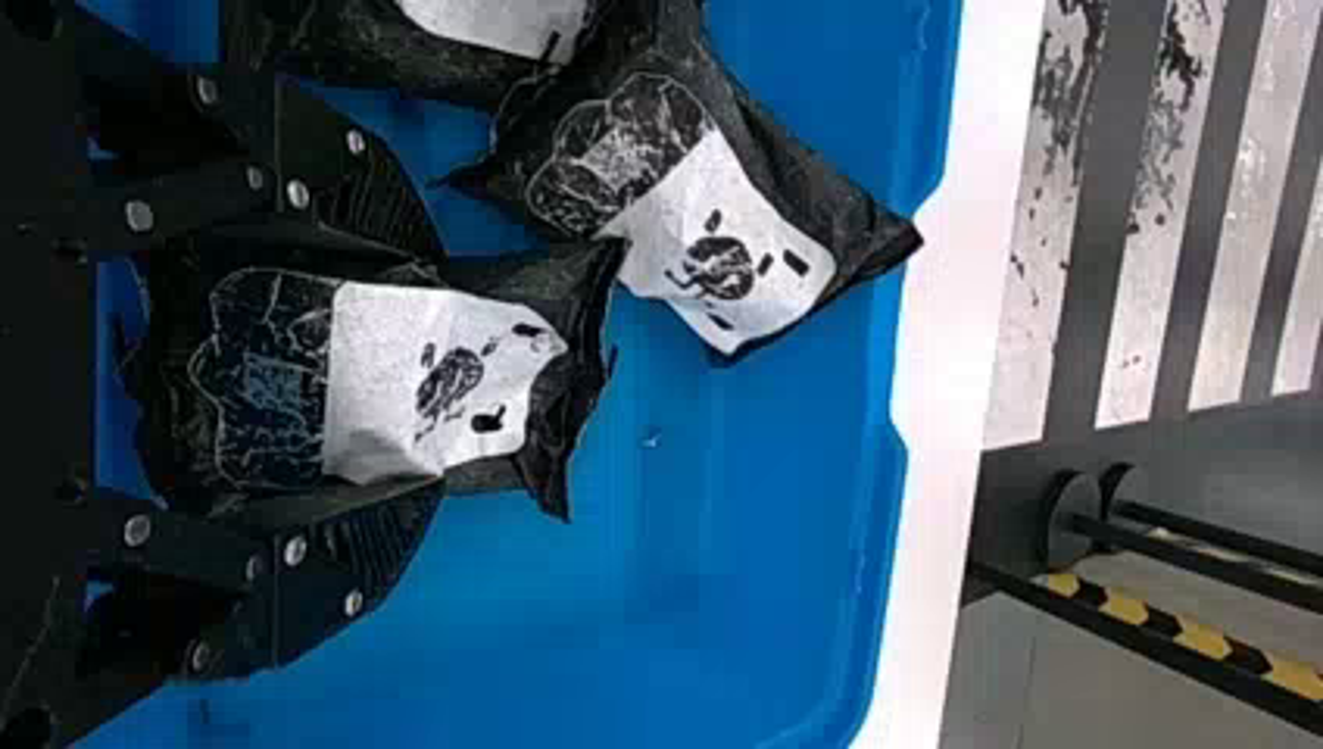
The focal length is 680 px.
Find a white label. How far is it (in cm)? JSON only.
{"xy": [444, 354], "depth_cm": 17.6}
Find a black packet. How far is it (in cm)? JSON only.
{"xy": [641, 154], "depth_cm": 18.4}
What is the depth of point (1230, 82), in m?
2.271
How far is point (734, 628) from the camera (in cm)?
26.9
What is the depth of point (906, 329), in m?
0.340
